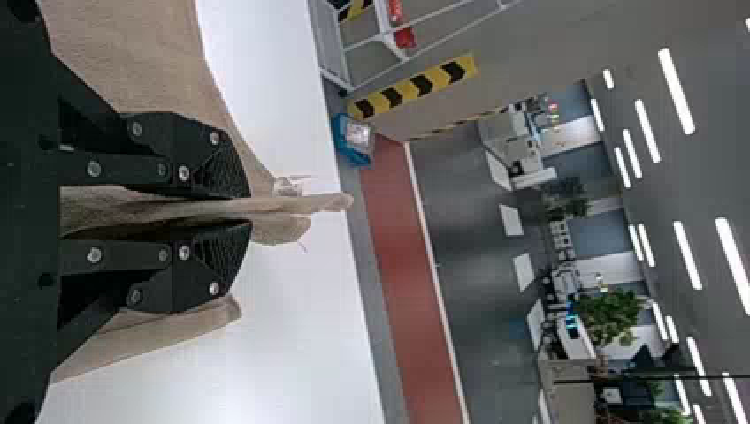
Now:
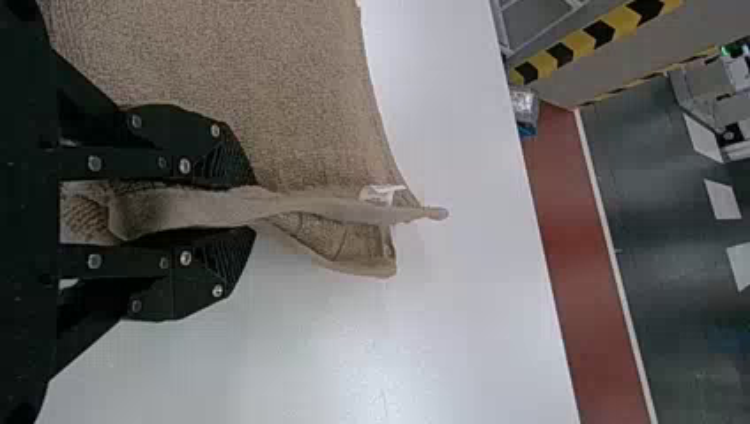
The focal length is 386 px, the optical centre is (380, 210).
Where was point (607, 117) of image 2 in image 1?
[430, 151]
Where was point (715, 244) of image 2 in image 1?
[505, 256]
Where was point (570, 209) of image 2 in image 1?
[399, 230]
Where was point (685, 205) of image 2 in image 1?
[485, 225]
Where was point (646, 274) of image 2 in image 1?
[458, 283]
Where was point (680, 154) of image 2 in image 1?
[482, 183]
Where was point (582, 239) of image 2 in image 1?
[409, 256]
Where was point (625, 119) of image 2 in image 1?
[443, 153]
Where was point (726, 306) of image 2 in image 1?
[510, 305]
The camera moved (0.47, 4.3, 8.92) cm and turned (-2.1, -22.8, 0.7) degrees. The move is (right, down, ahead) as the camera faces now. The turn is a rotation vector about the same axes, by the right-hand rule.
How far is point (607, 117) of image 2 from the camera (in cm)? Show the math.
In image 1: (430, 151)
Lens distortion: small
Corrected for the turn = (430, 151) rotated by (2.1, 22.8, -0.7) degrees = (605, 125)
Shift in y = 125 - 117 = 8 px, too small to triangulate
Depth ≈ 306.0 cm
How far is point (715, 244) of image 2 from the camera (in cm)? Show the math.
In image 1: (505, 256)
Lens distortion: small
Corrected for the turn = (505, 256) rotated by (2.1, 22.8, -0.7) degrees = (712, 248)
Shift in y = 248 - 244 = 4 px, too small to triangulate
Depth ≈ 422.6 cm
